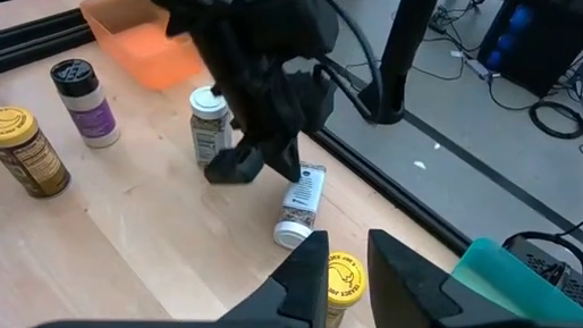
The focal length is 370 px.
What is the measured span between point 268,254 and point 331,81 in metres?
0.21

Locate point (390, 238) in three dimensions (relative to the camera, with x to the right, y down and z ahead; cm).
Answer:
(2.6, 2.0, 9.5)

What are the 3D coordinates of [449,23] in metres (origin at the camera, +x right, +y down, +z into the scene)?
(1.094, -0.969, 2.503)

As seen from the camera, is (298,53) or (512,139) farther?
(512,139)

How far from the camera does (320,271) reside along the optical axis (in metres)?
0.07

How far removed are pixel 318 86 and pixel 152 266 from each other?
0.27 metres

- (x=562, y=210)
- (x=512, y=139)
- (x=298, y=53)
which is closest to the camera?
(x=298, y=53)

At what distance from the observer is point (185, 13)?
314mm

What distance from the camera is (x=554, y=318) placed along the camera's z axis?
1.240 ft

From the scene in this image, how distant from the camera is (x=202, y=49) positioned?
0.34m

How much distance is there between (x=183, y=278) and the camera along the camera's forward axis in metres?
0.41

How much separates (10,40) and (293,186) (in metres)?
0.52

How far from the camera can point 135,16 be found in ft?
2.21

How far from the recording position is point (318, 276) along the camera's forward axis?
0.237 ft

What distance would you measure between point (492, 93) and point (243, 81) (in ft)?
6.95

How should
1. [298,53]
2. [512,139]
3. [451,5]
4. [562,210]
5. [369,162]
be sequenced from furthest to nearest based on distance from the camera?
[451,5] > [512,139] > [562,210] > [369,162] > [298,53]

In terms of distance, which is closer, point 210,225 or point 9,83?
point 210,225

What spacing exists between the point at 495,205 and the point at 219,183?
1.54 m

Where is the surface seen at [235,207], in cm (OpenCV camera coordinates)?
(-7.1, 5.6, 47.4)

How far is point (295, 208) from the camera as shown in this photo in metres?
0.43

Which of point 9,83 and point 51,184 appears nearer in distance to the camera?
point 51,184

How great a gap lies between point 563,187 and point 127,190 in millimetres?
1907

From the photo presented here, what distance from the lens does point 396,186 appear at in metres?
0.50
